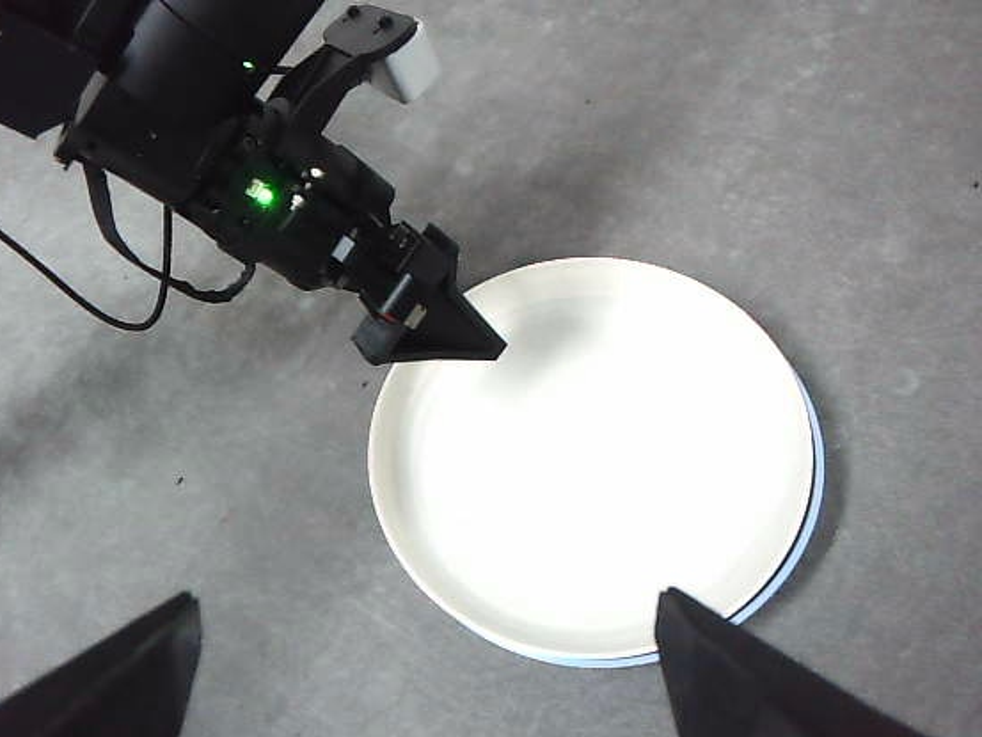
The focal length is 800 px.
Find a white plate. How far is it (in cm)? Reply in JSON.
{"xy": [636, 453], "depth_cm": 39.3}
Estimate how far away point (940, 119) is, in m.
0.441
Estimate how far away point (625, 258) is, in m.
0.455
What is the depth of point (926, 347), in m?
0.384
